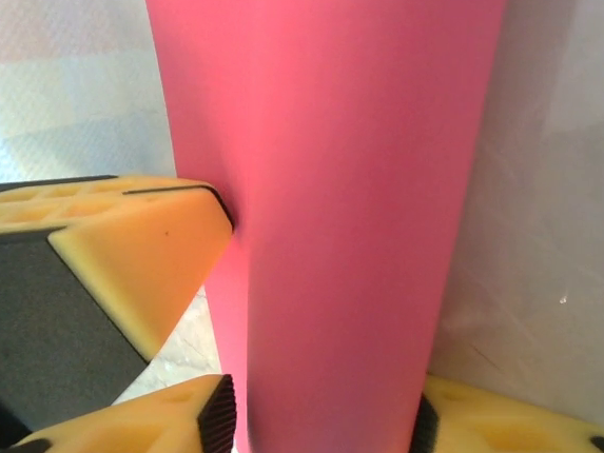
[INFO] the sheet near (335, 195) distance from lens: 6cm.
